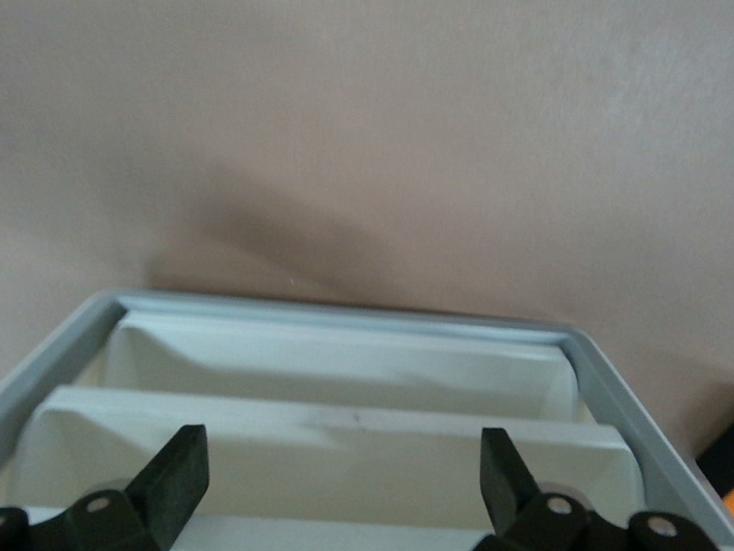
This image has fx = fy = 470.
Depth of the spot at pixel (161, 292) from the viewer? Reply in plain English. 26.9 centimeters from the camera.
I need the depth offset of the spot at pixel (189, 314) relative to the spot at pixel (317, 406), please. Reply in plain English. Close to 6.0 centimeters.
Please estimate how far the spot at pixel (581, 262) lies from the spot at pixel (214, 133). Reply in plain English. It's about 20.7 centimeters.
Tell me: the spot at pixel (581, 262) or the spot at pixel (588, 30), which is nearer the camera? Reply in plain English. The nearer one is the spot at pixel (588, 30).
